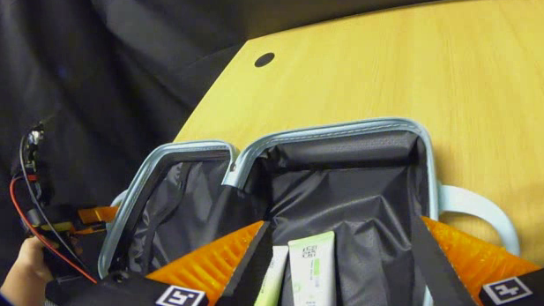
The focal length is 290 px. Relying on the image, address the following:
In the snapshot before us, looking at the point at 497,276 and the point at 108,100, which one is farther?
the point at 108,100

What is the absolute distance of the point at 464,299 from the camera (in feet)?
0.215

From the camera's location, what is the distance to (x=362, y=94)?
417 mm

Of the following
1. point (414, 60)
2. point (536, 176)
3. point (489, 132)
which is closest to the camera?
point (536, 176)

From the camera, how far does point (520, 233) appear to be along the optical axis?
0.198m

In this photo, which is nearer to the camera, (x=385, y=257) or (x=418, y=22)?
(x=385, y=257)

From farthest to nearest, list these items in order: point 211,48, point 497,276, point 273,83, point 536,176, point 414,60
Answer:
point 211,48
point 273,83
point 414,60
point 536,176
point 497,276

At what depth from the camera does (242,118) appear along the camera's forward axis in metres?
0.547

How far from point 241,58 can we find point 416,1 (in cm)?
46.1

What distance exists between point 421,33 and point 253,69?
38.6 cm

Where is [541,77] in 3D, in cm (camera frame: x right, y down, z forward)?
(38.6, -10.7, 25.3)

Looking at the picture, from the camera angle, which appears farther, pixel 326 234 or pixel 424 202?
pixel 326 234

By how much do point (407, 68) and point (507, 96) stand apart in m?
0.176

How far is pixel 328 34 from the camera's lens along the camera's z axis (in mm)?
564

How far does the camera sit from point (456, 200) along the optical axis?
0.727 feet

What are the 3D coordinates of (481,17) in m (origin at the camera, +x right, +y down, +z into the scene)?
(0.399, -0.289, 0.371)

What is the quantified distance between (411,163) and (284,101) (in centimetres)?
28.5

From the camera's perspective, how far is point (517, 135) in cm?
24.8

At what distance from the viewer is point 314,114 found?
0.447m

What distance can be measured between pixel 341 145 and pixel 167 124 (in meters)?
0.735

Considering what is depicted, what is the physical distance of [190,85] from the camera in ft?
2.622

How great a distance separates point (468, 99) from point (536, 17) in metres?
0.303

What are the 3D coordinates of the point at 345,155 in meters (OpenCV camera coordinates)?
(0.083, 0.005, 0.314)
